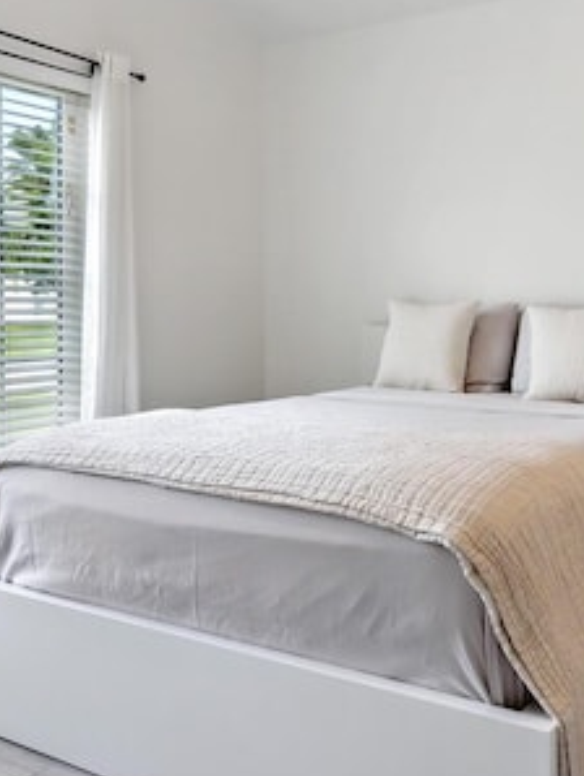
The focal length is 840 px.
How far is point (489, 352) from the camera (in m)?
3.275
